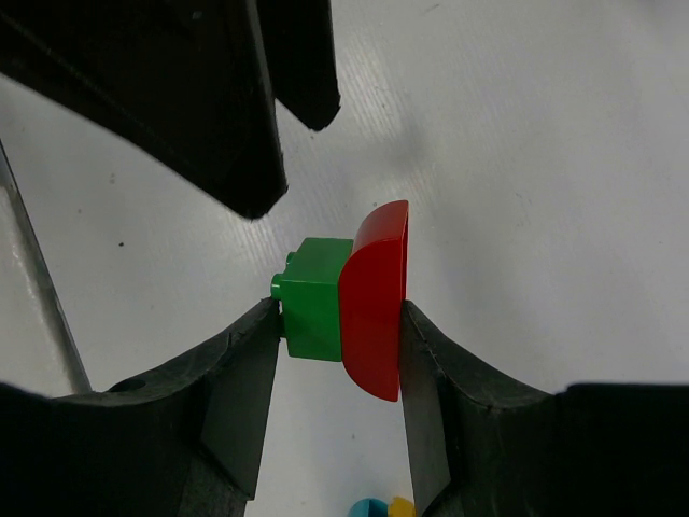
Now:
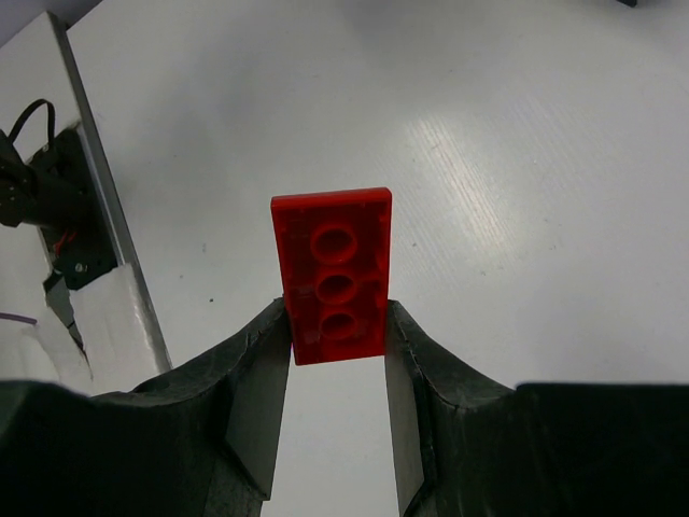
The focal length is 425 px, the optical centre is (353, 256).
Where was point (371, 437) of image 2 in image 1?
[311, 409]
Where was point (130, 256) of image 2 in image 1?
[4, 178]
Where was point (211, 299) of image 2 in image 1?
[121, 243]
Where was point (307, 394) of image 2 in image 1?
hidden
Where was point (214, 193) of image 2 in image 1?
hidden
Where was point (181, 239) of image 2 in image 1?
[80, 165]
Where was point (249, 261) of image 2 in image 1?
[173, 202]
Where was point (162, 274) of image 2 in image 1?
[52, 206]
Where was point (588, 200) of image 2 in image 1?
[561, 178]
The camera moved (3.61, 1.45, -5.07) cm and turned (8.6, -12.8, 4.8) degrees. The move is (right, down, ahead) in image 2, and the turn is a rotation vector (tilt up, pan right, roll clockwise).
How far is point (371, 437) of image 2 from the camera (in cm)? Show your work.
Same point in image 1: (311, 409)
Lens distortion: small
Without the rotation = (311, 409) rotated by (-8.6, 12.8, -4.8) degrees = (424, 486)
Parallax in x = 424 - 371 = 53 px
Pixels from centre = 424 - 353 = 71 px
Depth = (focal length · move right - pixels from centre · move ahead) / parallax = (425 · 3.61 - 71 · (-5.07)) / 53 = (1534.25 - (-359.97)) / 53 = 1894.22 / 53 = 35.7 cm
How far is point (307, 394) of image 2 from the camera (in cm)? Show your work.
Same point in image 1: hidden, so can't triangulate
Depth by eye ≈ 38.7 cm
